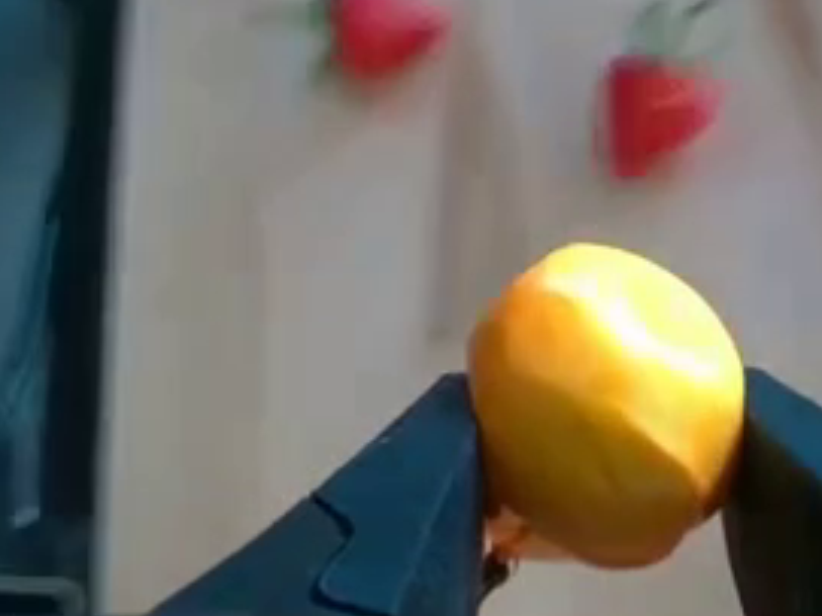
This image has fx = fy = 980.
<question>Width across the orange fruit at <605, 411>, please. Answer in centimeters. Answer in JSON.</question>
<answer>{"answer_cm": 2.5}</answer>
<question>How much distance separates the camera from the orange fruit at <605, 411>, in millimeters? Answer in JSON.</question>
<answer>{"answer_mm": 88}</answer>
